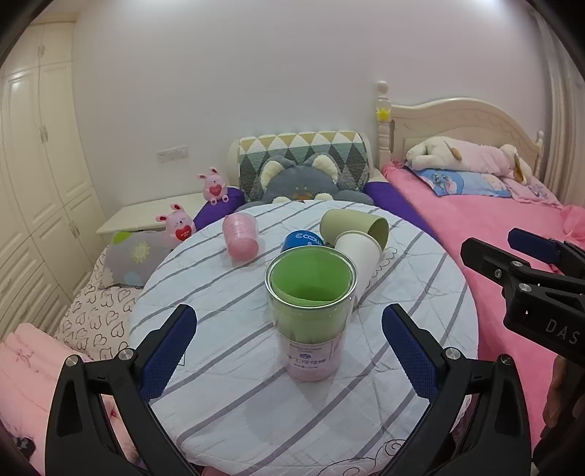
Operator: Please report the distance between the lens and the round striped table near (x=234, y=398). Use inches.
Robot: I'd say 7.4 inches.
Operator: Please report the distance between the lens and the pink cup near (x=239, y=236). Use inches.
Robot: I'd say 14.3 inches.
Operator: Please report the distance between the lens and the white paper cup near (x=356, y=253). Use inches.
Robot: I'd say 11.1 inches.
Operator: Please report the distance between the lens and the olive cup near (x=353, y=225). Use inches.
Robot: I'd say 13.0 inches.
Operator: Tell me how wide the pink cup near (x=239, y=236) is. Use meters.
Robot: Around 0.059 meters across.
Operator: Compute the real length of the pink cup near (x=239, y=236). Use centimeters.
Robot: Estimated 9.1 centimeters.
